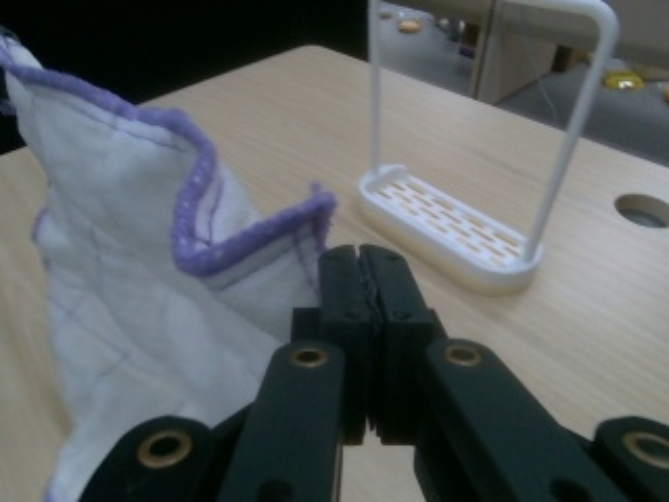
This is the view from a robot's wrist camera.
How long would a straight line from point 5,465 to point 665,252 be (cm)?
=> 48.7 centimeters
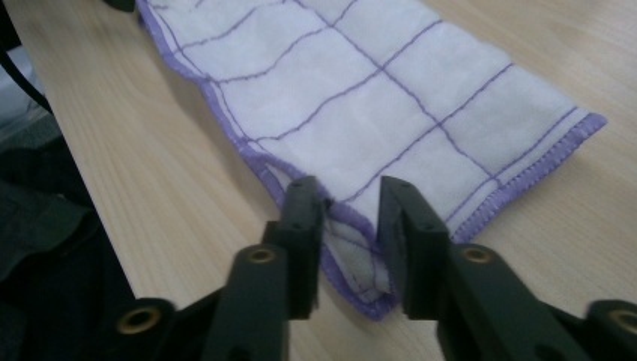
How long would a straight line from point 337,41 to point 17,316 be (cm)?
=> 28.0 centimeters
